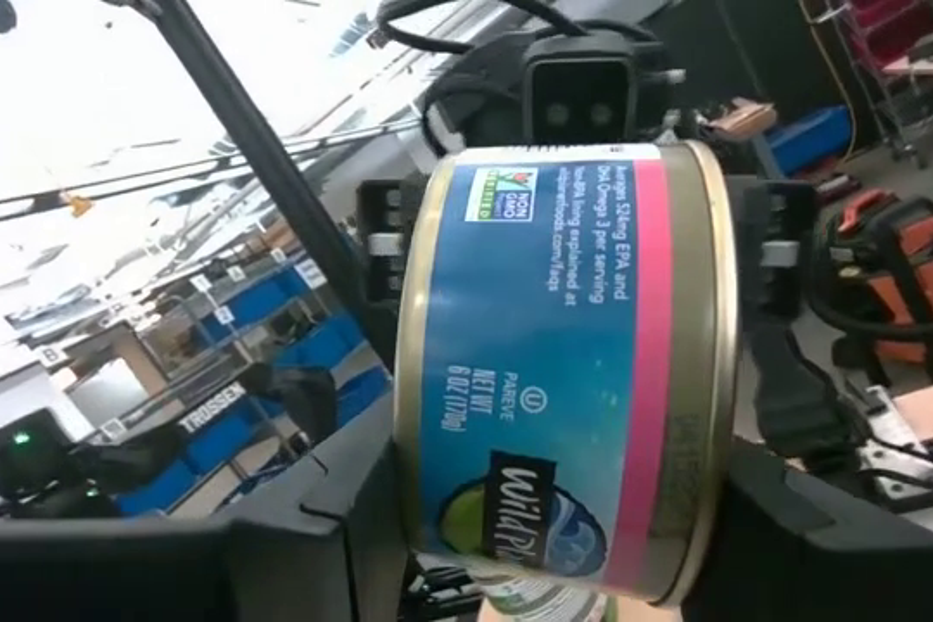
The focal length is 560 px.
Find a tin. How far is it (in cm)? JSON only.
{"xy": [567, 353], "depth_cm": 7.5}
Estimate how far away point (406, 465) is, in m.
0.080
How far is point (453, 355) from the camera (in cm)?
7.7
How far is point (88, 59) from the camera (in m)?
2.800
